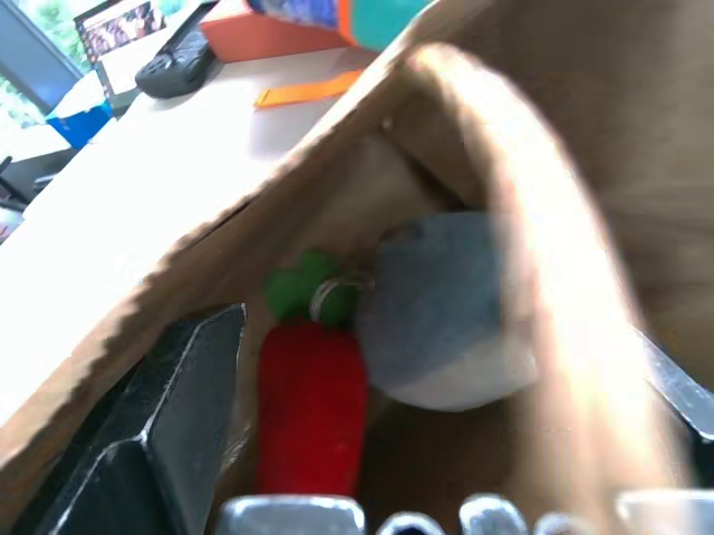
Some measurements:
How far is the point at column 201, row 84 from me, looking through this camera?

501 mm

I need the actual distance from the point at column 44, row 323 to the point at column 164, row 342, not the on-screen one.

365 mm

How far from the camera would you say the point at column 44, row 323 is?

360 mm

Along the viewing direction, how far away is the point at column 164, row 342?

73 mm

